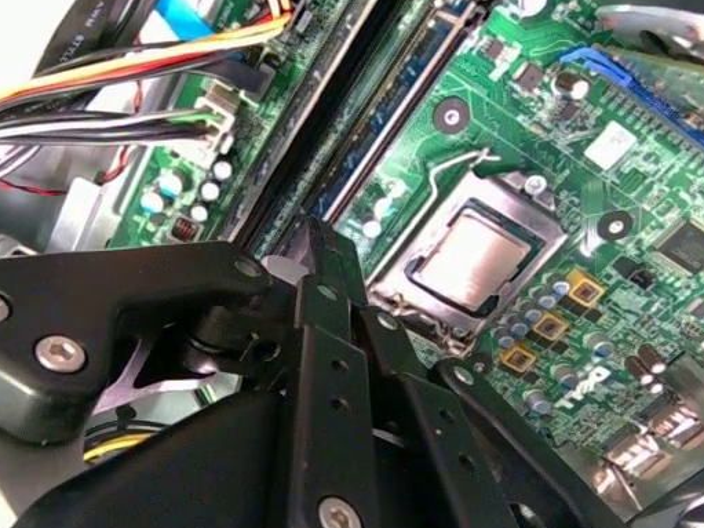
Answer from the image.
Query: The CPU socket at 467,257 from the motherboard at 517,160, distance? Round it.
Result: 4 cm
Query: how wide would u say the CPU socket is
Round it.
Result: 6 cm
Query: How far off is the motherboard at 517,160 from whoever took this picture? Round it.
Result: 18 cm
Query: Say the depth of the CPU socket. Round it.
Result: 20 cm
